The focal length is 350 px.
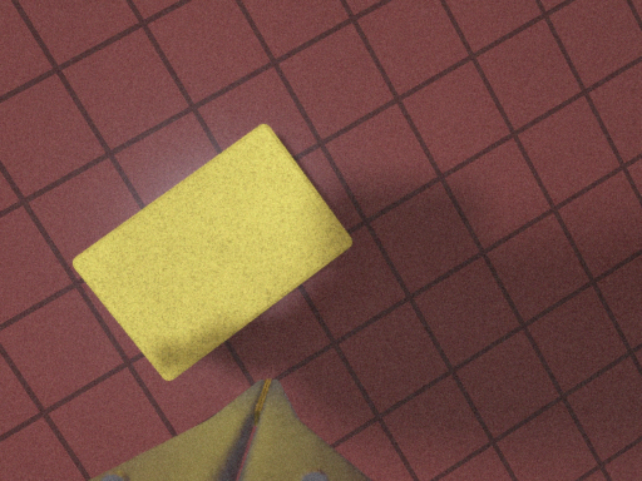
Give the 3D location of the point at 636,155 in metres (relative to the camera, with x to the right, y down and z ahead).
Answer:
(0.189, -0.051, 0.208)

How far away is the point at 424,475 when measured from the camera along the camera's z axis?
202 mm

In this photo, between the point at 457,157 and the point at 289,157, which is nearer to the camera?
the point at 289,157

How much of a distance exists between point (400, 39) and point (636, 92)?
5.74 inches

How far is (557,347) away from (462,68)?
0.569 feet

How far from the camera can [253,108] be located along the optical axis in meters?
0.19

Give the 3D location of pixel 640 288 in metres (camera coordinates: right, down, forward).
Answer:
(0.193, 0.029, 0.210)

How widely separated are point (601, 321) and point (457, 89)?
0.16 m

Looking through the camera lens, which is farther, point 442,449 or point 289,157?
point 442,449

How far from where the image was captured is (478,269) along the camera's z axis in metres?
0.20

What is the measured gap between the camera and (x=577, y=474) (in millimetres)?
210

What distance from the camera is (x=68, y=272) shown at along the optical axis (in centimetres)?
18.4

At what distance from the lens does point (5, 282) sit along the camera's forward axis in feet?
0.59

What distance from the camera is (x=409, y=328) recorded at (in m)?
0.20

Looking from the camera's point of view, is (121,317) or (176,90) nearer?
(121,317)

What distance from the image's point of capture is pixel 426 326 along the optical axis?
0.20 m

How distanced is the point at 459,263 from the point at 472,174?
52 mm

